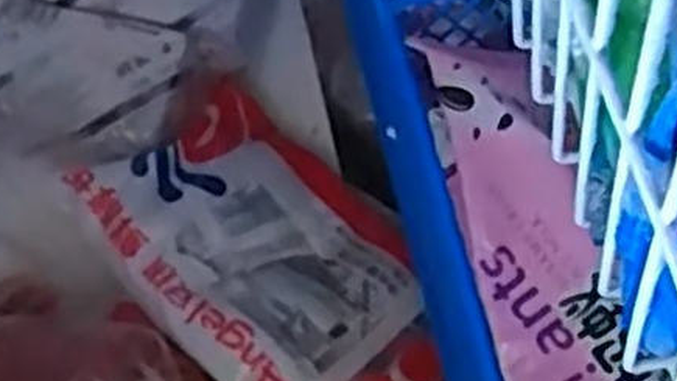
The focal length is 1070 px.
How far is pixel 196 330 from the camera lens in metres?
0.503

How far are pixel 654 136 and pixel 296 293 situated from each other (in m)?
0.353

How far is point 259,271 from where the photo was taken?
0.532m

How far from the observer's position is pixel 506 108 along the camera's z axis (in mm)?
353

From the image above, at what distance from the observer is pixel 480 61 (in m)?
0.361

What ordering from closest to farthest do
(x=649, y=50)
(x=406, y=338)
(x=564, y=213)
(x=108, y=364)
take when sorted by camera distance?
1. (x=649, y=50)
2. (x=564, y=213)
3. (x=108, y=364)
4. (x=406, y=338)

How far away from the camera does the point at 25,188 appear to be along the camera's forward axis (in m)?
0.606

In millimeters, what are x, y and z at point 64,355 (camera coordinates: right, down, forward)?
(-121, 73, 489)

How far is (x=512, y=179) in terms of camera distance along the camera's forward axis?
1.146 ft

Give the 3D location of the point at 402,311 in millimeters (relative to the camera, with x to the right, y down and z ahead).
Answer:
(32, 60, 529)

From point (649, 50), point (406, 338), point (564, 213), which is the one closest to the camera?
point (649, 50)

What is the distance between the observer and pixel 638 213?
0.672 ft

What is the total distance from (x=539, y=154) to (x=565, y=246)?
32 mm

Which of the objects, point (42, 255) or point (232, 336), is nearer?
point (232, 336)

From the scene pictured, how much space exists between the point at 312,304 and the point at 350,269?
0.030m

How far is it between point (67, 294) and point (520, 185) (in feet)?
0.942

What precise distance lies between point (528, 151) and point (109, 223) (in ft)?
0.813

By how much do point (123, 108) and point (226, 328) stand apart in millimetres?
125

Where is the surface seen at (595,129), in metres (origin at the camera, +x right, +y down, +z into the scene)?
(0.056, -0.013, 0.230)

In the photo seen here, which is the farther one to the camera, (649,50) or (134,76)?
(134,76)

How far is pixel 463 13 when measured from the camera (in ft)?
1.224

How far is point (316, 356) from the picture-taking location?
1.655 ft

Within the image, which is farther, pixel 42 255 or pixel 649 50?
pixel 42 255
